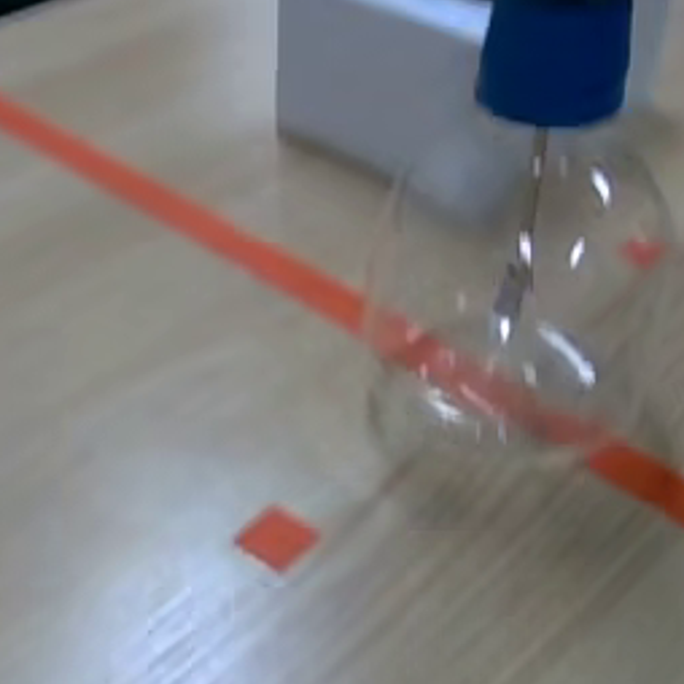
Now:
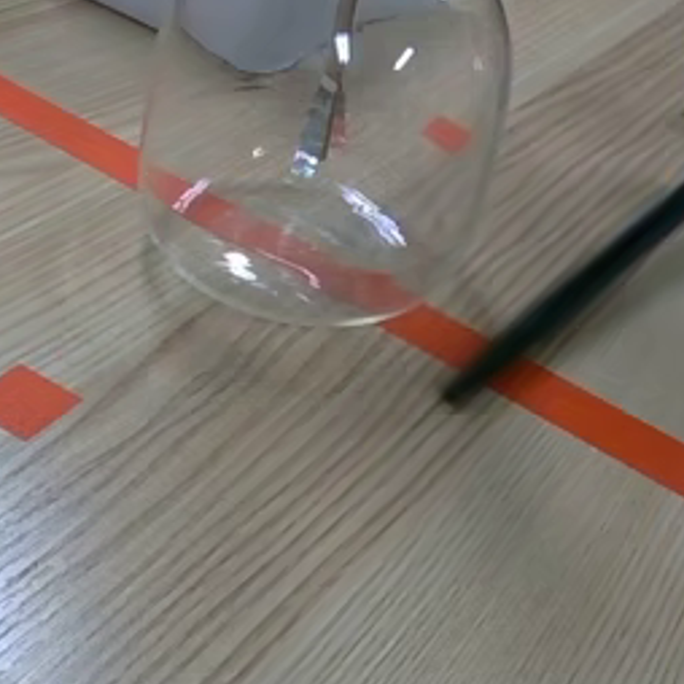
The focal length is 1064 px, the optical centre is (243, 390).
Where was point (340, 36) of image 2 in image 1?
[522, 243]
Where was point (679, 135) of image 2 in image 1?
out of view
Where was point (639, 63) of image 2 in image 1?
out of view
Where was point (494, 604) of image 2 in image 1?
out of view
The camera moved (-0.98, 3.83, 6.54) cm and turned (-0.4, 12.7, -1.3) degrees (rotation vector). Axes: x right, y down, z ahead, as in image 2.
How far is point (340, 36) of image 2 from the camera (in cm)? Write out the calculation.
Same point in image 1: (522, 243)
Lens distortion: small
Without the rotation = (522, 243) rotated by (0.4, -12.7, 1.3) degrees = (283, 244)
Shift in y = 244 − 36 = 208 px
Pixels from centre = 244 − 390 = -146 px
Depth = (focal length × move down − pixels from centre × move ahead) ÷ shift = (1064 × 3.83 − (-146) × 6.54) ÷ 208 = (4075.12 − (-954.84)) ÷ 208 = 5029.96 ÷ 208 = 24.2 cm
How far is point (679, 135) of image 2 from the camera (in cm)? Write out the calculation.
Same point in image 1: out of view, so can't triangulate
Estimated depth ≈ 41.3 cm
